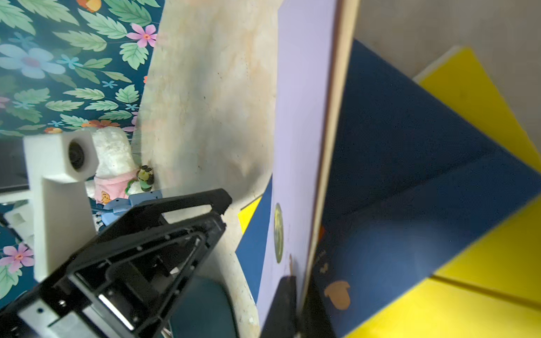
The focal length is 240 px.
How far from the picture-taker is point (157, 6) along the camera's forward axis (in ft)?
1.406

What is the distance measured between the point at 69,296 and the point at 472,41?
0.773 feet

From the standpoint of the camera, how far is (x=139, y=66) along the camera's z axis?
0.552 meters

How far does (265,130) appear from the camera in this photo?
19.9 centimetres

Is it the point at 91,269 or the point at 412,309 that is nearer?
the point at 412,309

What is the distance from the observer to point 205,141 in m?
0.308

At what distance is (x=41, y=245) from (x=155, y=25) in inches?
17.50

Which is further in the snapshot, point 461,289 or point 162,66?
point 162,66

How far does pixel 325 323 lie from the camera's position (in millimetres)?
66

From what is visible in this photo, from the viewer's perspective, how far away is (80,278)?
14.5 cm

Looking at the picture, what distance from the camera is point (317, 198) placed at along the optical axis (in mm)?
66

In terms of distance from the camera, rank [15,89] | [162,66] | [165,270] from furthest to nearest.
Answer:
1. [15,89]
2. [162,66]
3. [165,270]

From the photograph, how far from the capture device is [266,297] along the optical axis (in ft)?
0.546

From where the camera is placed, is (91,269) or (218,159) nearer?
(91,269)

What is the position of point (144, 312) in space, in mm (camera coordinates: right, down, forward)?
(-78, 83, 159)

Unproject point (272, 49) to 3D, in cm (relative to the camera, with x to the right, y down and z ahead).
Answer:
(0.3, -8.8, 18.2)

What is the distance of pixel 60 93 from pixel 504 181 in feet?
2.527

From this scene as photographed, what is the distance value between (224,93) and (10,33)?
0.442 metres

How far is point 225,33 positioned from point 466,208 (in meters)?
0.244

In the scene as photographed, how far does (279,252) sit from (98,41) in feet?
1.816

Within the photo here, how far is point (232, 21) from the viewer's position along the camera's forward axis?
226mm

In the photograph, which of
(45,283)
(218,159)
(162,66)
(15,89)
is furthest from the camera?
(15,89)

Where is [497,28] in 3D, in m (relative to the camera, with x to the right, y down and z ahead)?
(0.084, -0.048, 0.077)
